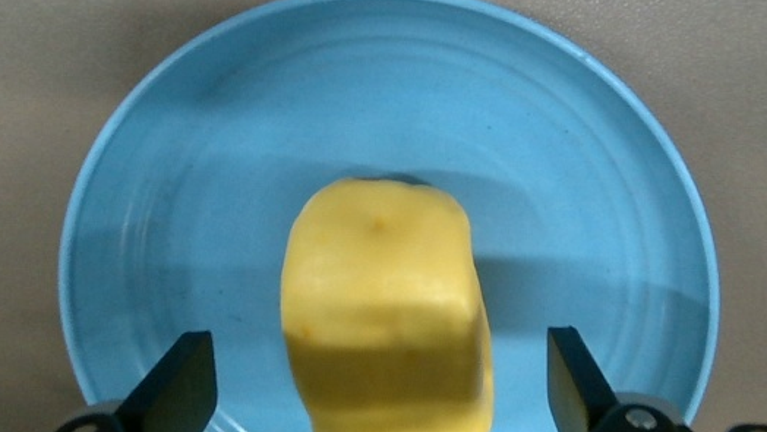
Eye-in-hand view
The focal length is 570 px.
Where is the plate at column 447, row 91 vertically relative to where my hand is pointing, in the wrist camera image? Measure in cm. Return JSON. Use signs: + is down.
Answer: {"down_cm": -7.2}
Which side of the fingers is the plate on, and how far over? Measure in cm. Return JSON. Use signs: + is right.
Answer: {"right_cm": 1.9}
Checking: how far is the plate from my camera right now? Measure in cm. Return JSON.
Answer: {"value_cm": 16.4}
